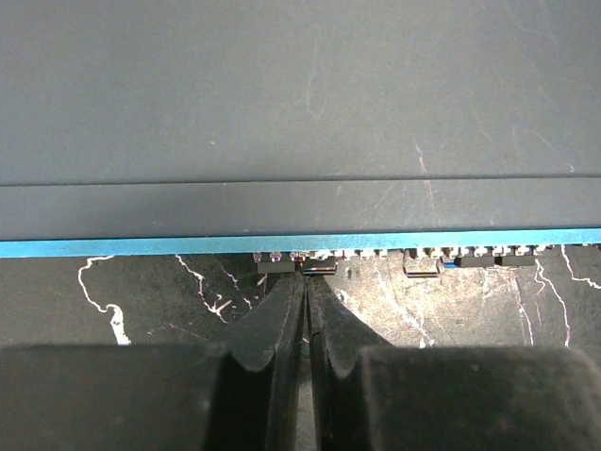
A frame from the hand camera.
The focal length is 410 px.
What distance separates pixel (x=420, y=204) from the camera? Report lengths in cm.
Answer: 11.8 cm
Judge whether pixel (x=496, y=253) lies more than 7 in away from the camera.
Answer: No
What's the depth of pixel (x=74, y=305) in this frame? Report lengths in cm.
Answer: 16.1 cm
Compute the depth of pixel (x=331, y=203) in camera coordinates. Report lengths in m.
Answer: 0.117 m
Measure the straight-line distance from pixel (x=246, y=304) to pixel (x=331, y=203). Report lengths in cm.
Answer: 6.8 cm
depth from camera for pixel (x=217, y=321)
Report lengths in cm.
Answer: 16.4 cm
